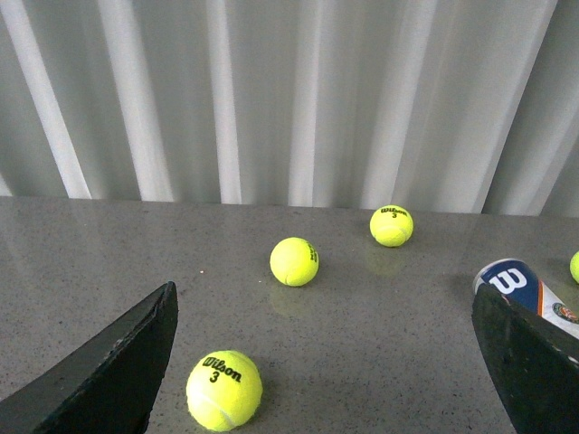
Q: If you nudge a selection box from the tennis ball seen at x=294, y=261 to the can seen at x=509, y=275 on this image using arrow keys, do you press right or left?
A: right
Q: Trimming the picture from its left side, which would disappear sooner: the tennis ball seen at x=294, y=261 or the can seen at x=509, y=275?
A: the tennis ball
